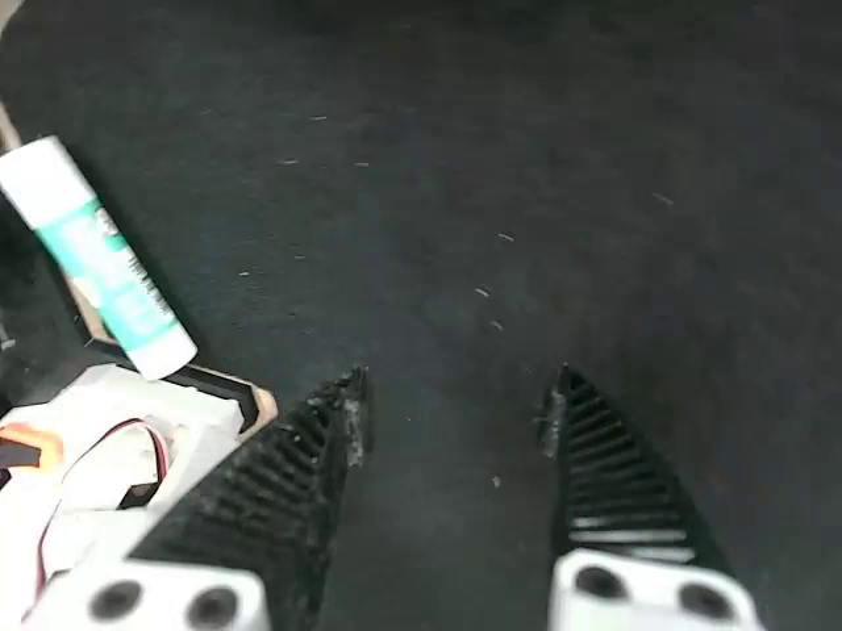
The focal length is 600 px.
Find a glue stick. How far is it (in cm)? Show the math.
Position in the image: (99, 255)
Opposite edges: (68, 279), (124, 238)
Size in the image = √((124 - 68)² + (279 - 238)²) = 69 px
Actual size ≈ 2.1 cm
Distance = focal length × actual size / size in the image = 600 × 2.1 / 69 = 18.3 cm
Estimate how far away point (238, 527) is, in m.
0.089
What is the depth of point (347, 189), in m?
0.194
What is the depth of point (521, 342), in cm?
21.7
